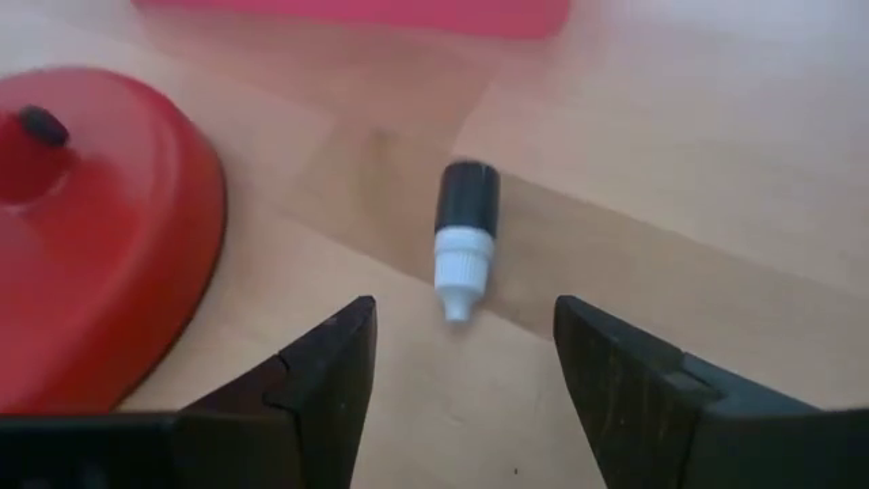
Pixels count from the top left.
Relative to the jaws and in their own frame, the dark bottle @ [465, 241] is 0.1cm to the left, 1.3cm up and 2.1cm forward.
